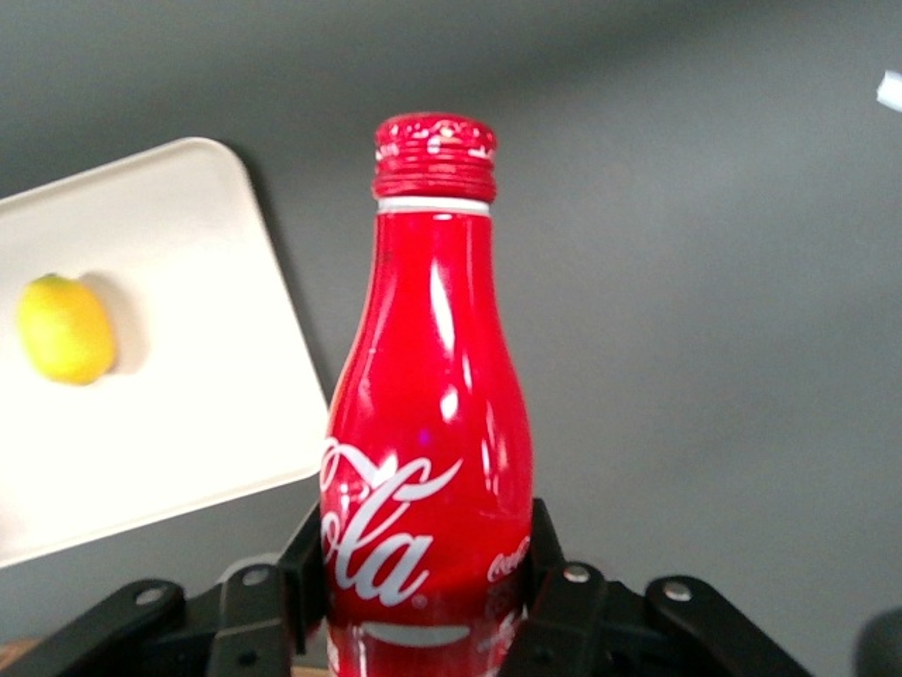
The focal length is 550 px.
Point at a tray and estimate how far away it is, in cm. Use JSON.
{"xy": [212, 425], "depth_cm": 42.3}
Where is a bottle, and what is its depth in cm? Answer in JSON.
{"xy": [430, 425], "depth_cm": 10.8}
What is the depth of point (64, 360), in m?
0.372
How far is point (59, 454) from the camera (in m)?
0.427
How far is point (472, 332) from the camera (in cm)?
11.3
